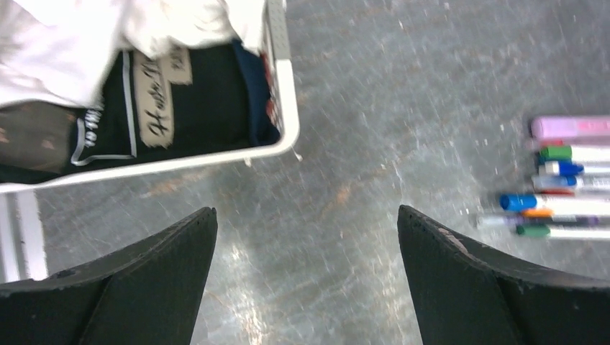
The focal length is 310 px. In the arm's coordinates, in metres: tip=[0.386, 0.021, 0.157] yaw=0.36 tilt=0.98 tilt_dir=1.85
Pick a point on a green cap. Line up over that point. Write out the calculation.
Green cap: at (553, 152)
Spot straight below the gripper: (288, 206)
Gap right in the picture ≈ 0.280 m
Gap up in the picture ≈ 0.053 m
Picture right, in the arm's axes = (cos(yaw), sin(yaw)) = (cos(0.36), sin(0.36)) = (0.936, 0.352)
Picture up, in the arm's axes = (-sin(yaw), cos(yaw)) = (-0.352, 0.936)
Move = gap right × picture right + gap up × picture up = 0.280 × (0.936, 0.352) + 0.053 × (-0.352, 0.936) = (0.243, 0.148) m
Goal = tip + move = (0.386, 0.021) + (0.243, 0.148) = (0.629, 0.169) m
Distance to move = √(0.243² + 0.148²) = 0.285 m
Lined up before the move (within 0.02 m)? 0.285 ≥ 0.02, so no
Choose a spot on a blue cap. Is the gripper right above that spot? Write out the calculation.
Blue cap: at (515, 203)
Spot straight below the gripper: (288, 206)
Gap right in the picture ≈ 0.226 m
Gap up in the picture ≈ 0.001 m
Picture right, in the arm's axes = (cos(yaw), sin(yaw)) = (cos(0.36), sin(0.36)) = (0.936, 0.352)
Picture up, in the arm's axes = (-sin(yaw), cos(yaw)) = (-0.352, 0.936)
Move = gap right × picture right + gap up × picture up = 0.226 × (0.936, 0.352) + 0.001 × (-0.352, 0.936) = (0.211, 0.080) m
Goal = tip + move = (0.386, 0.021) + (0.211, 0.080) = (0.597, 0.101) m
Distance to move = √(0.211² + 0.080²) = 0.226 m
Lined up (within 0.02 m)? 0.226 ≥ 0.02, so no
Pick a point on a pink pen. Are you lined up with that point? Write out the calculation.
Pink pen: at (552, 127)
Spot straight below the gripper: (288, 206)
Gap right in the picture ≈ 0.277 m
Gap up in the picture ≈ 0.080 m
Picture right, in the arm's axes = (cos(yaw), sin(yaw)) = (cos(0.36), sin(0.36)) = (0.936, 0.352)
Picture up, in the arm's axes = (-sin(yaw), cos(yaw)) = (-0.352, 0.936)
Move = gap right × picture right + gap up × picture up = 0.277 × (0.936, 0.352) + 0.080 × (-0.352, 0.936) = (0.231, 0.172) m
Goal = tip + move = (0.386, 0.021) + (0.231, 0.172) = (0.617, 0.193) m
Distance to move = √(0.231² + 0.172²) = 0.288 m
Lined up (within 0.02 m)? 0.288 ≥ 0.02, so no
